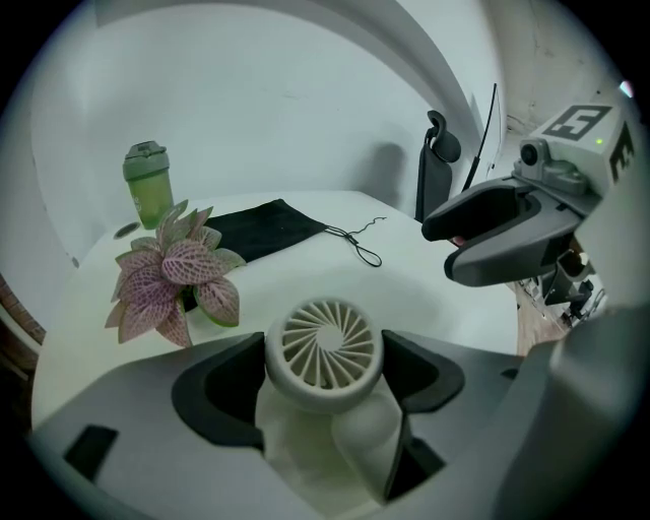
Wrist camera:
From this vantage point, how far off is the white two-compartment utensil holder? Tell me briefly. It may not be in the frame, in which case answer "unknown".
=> unknown
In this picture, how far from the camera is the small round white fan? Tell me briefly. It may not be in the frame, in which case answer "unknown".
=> 8.9 cm or so.
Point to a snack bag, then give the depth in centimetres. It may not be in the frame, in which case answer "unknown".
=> unknown
